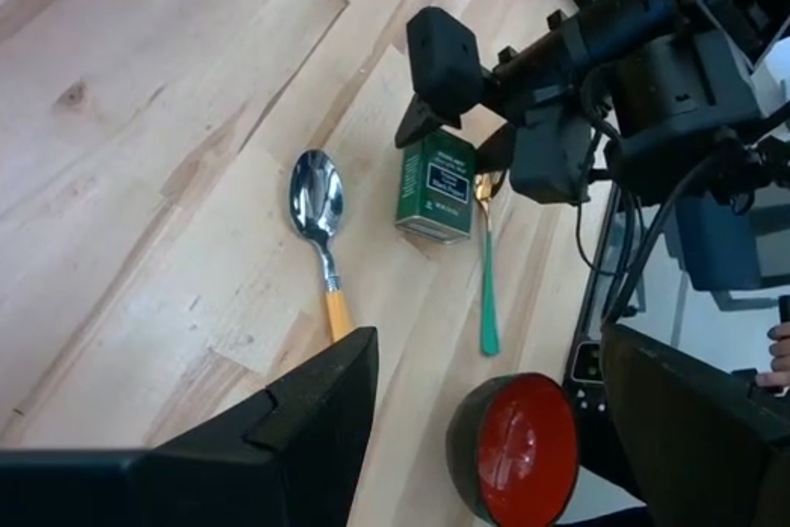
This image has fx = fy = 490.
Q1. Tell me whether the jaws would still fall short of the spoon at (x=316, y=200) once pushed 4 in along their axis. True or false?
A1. True.

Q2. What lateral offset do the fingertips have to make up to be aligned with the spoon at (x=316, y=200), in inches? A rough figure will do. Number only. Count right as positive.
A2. -4

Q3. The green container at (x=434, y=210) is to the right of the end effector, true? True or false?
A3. False.

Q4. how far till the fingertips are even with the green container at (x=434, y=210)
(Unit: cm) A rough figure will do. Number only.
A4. 27

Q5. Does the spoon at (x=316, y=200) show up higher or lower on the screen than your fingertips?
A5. Higher.

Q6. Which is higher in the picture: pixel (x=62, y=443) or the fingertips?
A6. The fingertips.

